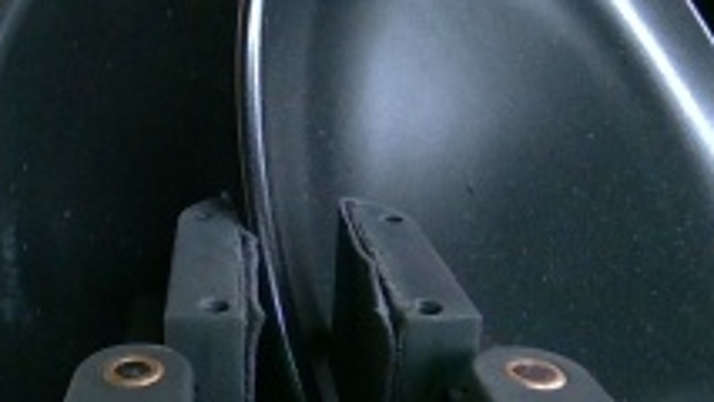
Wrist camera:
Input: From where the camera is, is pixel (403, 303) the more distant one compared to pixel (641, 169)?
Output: No.
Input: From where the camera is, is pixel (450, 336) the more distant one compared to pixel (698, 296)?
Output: No.
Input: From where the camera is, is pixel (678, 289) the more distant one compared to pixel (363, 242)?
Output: Yes.
